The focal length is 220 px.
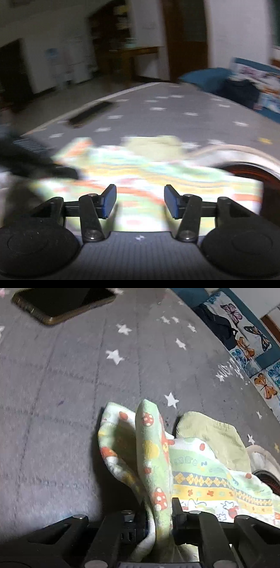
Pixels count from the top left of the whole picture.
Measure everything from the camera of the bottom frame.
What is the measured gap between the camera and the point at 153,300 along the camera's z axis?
41.3 centimetres

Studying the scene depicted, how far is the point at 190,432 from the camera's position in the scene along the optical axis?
0.247 metres

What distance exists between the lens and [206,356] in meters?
0.412

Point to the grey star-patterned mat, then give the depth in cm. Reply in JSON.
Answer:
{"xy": [26, 407], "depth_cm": 16.1}

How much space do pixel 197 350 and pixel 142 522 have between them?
0.372 meters

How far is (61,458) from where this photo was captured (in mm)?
159

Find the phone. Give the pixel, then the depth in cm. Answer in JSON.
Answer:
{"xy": [64, 300], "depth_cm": 23.9}

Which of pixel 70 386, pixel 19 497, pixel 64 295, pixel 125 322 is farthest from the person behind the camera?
pixel 125 322

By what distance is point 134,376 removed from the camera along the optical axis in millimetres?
252

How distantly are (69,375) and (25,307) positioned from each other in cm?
11.1

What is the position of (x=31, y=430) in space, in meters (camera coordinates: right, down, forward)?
(-0.083, 0.001, 0.155)

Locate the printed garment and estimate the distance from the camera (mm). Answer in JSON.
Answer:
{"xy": [207, 484], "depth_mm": 191}

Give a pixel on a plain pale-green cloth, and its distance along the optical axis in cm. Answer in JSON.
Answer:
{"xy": [216, 436], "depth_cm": 26.4}

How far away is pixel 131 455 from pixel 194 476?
62mm

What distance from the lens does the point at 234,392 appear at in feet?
1.338

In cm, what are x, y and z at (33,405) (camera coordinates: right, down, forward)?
(-8.7, -2.0, 16.5)

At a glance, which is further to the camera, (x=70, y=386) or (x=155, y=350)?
(x=155, y=350)

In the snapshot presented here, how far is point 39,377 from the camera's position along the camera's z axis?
0.592ft

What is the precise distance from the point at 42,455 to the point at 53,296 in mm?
207

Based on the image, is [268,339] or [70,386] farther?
[268,339]

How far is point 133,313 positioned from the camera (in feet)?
1.083
